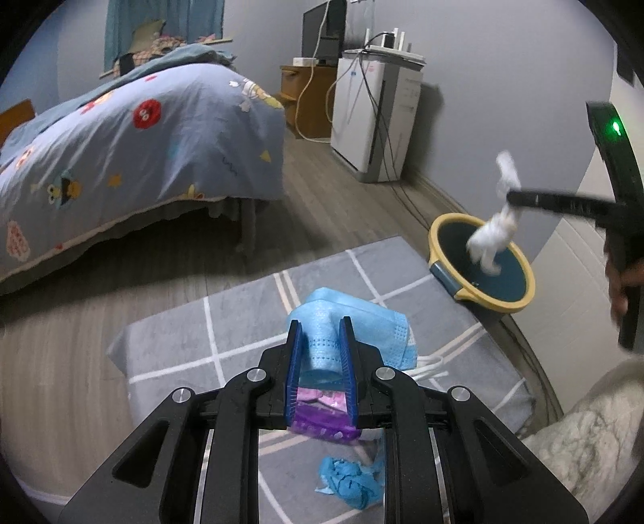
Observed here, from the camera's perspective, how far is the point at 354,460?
21.3 cm

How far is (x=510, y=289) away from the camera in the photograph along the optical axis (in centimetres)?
44.2

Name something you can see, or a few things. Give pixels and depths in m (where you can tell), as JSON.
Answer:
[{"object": "wrap", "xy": [493, 232], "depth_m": 0.216}, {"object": "purple wrapper", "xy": [322, 427], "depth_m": 0.221}, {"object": "blue patterned cover", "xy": [121, 133]}, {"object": "blue face mask", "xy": [362, 323], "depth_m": 0.129}, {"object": "crumpled blue glove", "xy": [350, 484]}, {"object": "wooden cabinet", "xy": [306, 97], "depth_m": 1.251}]

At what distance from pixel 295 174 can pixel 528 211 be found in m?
0.99

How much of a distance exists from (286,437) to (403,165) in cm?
124.9

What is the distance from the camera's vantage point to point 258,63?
2.11 metres

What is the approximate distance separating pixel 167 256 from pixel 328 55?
53.36 inches

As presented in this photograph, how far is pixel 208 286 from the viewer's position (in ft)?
2.08

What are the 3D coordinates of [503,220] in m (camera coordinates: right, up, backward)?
(0.191, 0.049, -0.208)

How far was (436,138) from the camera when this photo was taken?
2.958ft

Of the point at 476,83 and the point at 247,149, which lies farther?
the point at 476,83

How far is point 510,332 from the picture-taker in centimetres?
58.6

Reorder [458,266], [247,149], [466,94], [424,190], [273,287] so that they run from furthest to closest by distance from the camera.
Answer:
[424,190] → [466,94] → [458,266] → [247,149] → [273,287]

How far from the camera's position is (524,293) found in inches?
14.56

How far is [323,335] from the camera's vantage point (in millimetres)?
118

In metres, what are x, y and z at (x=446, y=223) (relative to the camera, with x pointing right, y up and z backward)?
(0.267, 0.092, -0.480)

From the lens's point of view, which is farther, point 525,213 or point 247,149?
point 525,213

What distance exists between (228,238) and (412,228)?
0.66 m
